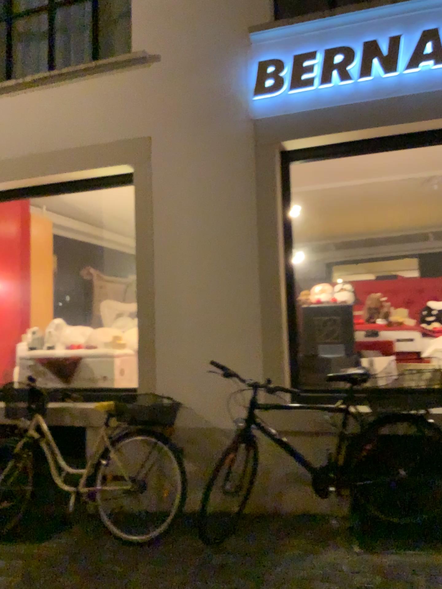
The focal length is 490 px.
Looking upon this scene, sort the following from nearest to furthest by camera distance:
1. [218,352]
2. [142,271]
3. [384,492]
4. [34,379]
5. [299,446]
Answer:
[384,492], [299,446], [218,352], [142,271], [34,379]

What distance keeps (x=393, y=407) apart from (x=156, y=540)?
5.61ft

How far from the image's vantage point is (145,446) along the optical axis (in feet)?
11.4

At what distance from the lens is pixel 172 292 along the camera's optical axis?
3785 mm

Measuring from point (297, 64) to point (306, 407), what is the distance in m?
2.44

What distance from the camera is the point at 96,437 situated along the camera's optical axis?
3850mm

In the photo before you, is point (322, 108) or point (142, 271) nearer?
point (322, 108)

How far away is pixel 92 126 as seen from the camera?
13.6ft

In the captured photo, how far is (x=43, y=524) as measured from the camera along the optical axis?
12.1 feet

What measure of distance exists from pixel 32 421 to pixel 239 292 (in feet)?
6.24

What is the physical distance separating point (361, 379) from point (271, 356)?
64cm

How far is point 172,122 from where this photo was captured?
3910 mm

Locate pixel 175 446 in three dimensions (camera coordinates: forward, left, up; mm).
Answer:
(3484, 318, -1116)

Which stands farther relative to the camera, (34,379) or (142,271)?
(34,379)

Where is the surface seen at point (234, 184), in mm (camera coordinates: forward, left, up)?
(3713, -111, 782)

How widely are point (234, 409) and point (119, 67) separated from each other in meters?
2.91

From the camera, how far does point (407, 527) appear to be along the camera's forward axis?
295 cm

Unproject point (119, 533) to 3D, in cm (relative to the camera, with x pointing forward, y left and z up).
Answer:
(319, 65, -159)

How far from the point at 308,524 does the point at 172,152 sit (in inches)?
112

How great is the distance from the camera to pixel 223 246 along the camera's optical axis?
12.1 feet

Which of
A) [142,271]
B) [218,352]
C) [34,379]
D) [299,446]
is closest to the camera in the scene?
[299,446]

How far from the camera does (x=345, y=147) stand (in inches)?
138

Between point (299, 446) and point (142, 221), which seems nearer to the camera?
point (299, 446)
